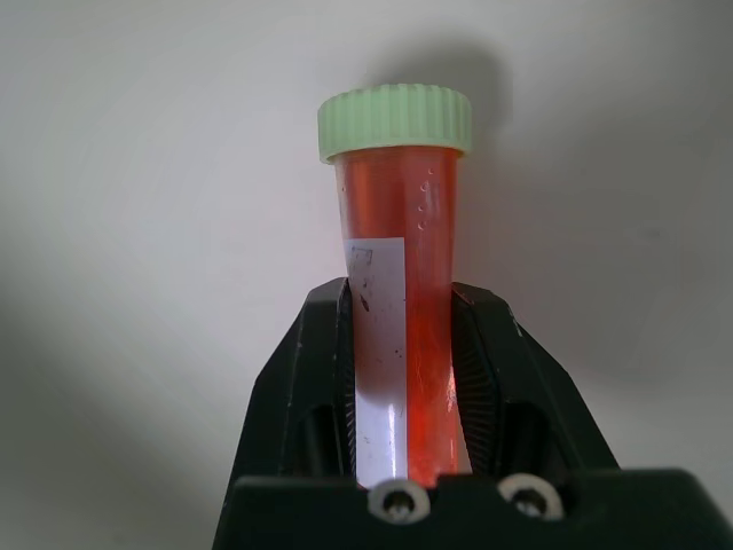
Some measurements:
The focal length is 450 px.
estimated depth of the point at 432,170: 3.3 inches
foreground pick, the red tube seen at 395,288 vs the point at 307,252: The red tube seen at 395,288
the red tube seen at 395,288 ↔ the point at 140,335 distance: 3.6 inches
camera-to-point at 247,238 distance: 4.8 inches
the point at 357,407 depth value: 3.8 inches
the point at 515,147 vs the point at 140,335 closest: The point at 515,147
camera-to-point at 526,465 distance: 2.6 inches
